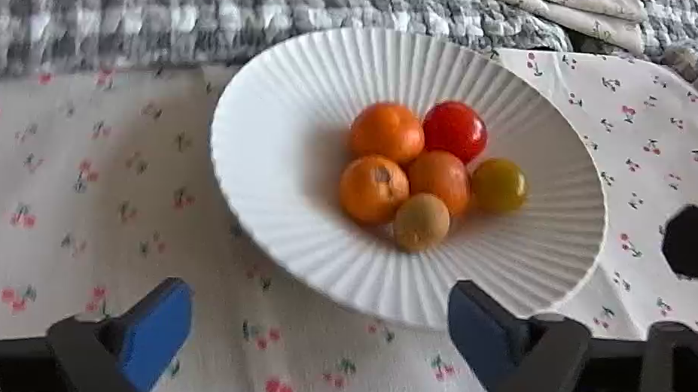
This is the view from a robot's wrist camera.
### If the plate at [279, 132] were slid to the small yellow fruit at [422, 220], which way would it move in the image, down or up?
Down

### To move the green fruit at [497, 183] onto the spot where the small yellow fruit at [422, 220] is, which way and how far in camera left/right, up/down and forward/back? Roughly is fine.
2 in to the left, 1 in down and 1 in back

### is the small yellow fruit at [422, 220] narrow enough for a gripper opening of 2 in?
Yes

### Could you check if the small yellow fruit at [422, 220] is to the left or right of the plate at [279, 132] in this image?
Right

